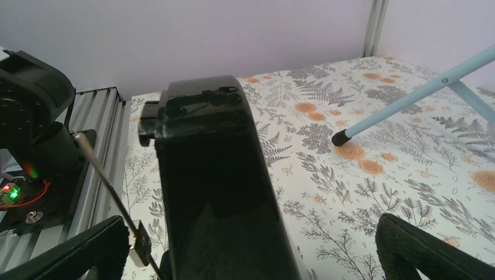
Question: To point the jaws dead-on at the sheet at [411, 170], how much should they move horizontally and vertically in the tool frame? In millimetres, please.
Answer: right: 208, down: 104

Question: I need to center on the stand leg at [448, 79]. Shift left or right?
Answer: right

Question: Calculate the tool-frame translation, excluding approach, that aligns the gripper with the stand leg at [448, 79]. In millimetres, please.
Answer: right: 198, up: 21

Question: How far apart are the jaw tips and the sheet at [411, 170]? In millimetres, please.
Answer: 317

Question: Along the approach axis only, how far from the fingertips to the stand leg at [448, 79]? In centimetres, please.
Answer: 19.3

